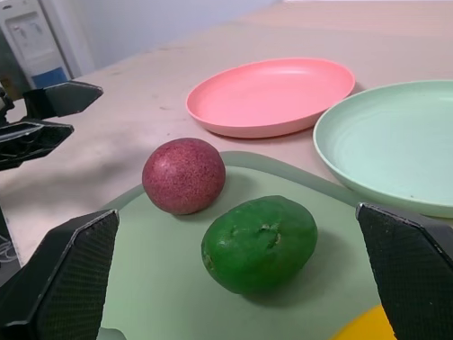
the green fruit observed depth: 7.4in
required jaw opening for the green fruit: 2.6in
